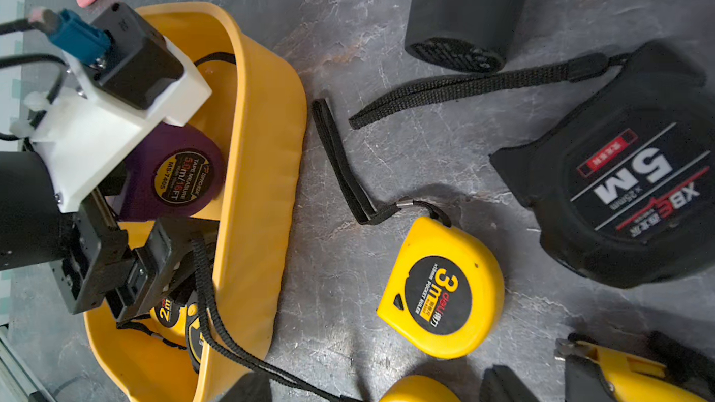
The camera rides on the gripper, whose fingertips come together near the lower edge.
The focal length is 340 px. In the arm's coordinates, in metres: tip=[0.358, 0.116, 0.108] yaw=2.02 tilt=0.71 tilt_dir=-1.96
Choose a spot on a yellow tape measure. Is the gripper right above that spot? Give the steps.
Yellow tape measure: at (441, 305)
Going straight down, the gripper lands at: (456, 328)
Gap right in the picture ≈ -0.008 m
Gap up in the picture ≈ 0.009 m
Picture right, in the arm's axes = (cos(yaw), sin(yaw)) = (cos(2.02), sin(2.02)) = (-0.434, 0.901)
Picture up, in the arm's axes = (-sin(yaw), cos(yaw)) = (-0.901, -0.434)
Move = gap right × picture right + gap up × picture up = -0.008 × (-0.434, 0.901) + 0.009 × (-0.901, -0.434) = (-0.005, -0.011) m
New position = tip + move = (0.358, 0.116) + (-0.005, -0.011) = (0.353, 0.105) m
Distance to move = √((-0.005)² + (-0.011)²) = 0.012 m
Lined up (within 0.02 m)? 0.012 < 0.02, so yes
